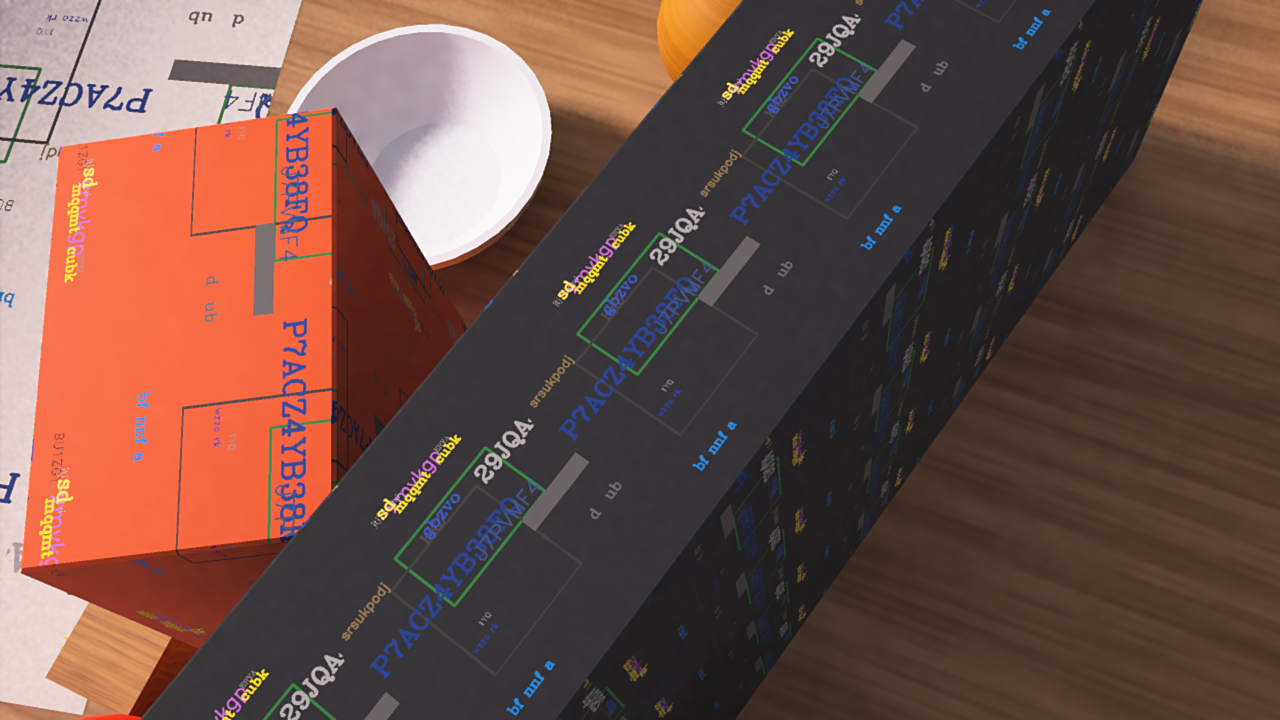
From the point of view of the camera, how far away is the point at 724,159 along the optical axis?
9.80 inches

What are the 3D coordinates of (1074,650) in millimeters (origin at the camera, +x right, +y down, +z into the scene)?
(127, 85, 395)

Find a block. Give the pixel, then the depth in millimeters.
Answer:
(118, 662), 397 millimeters

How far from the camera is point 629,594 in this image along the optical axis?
0.220m

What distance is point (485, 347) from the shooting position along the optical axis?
240 millimetres

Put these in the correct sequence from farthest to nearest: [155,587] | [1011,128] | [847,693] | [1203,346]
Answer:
[1203,346] > [847,693] > [155,587] > [1011,128]

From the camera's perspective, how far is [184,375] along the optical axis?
27.2 cm

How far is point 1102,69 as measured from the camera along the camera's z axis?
0.975 ft

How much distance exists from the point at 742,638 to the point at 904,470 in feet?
0.336

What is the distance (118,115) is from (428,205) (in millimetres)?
133

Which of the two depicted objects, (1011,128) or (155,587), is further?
(155,587)

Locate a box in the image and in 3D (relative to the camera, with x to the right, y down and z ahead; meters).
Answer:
(215, 357), at (-0.086, -0.001, 0.273)

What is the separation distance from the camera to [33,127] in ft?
1.675

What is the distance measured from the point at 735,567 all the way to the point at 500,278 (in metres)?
0.221

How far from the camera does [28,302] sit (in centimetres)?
48.2

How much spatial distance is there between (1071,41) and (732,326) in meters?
0.085

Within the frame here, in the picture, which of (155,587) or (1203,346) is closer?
(155,587)

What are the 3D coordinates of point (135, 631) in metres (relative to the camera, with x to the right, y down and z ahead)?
(-0.150, 0.081, 0.400)

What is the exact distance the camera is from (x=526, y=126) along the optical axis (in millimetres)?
466
